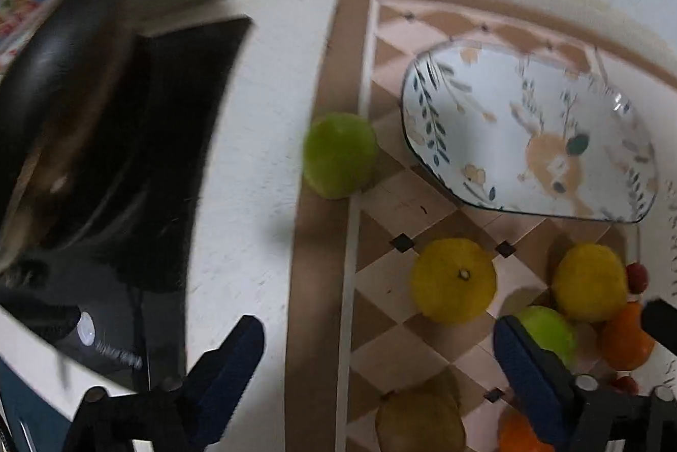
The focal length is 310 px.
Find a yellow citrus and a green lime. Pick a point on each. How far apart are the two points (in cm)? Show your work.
Yellow citrus: pixel (454, 280), depth ≈ 18.1 cm
Green lime: pixel (341, 155), depth ≈ 19.9 cm
Gap across the image ≈ 10.5 cm
Depth gap = 19.9 - 18.1 = 1.8 cm
Distance = √(gap across the image² + depth gap²) = √(10.5² + 1.8²) = 10.7 cm
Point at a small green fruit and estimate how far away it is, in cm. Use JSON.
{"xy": [553, 332], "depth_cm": 18.2}
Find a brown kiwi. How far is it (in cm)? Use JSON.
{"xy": [421, 431], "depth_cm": 16.6}
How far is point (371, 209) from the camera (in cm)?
24.2
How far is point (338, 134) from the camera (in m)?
0.199
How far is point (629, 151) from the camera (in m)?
0.246
